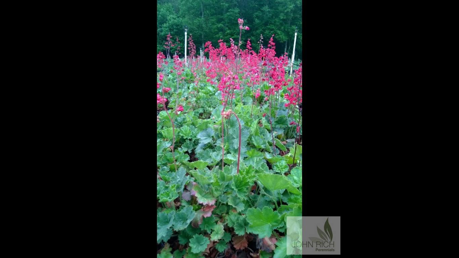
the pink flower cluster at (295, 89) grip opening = 4 cm
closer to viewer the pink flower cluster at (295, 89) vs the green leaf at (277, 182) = the green leaf
